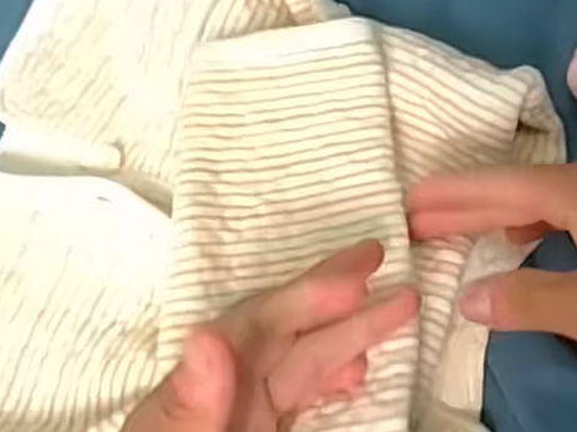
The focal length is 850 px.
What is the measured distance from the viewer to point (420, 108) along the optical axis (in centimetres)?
37.2

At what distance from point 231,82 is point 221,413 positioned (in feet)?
0.552

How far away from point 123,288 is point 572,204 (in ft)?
0.653

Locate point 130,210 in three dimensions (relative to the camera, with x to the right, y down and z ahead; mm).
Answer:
(-66, -3, 400)

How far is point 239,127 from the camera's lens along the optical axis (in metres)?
0.376

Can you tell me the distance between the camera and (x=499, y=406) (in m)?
0.345

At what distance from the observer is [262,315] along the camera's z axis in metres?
0.300

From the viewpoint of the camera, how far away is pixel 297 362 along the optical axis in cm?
32.2

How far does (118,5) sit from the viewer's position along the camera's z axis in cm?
44.1

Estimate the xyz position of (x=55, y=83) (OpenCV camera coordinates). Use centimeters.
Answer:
(-10.8, -6.5, 44.3)

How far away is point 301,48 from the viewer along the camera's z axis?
1.239ft

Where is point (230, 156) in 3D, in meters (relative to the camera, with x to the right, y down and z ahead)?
(-0.022, -0.026, 0.373)

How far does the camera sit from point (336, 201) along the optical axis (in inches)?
14.34

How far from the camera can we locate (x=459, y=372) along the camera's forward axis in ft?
1.151
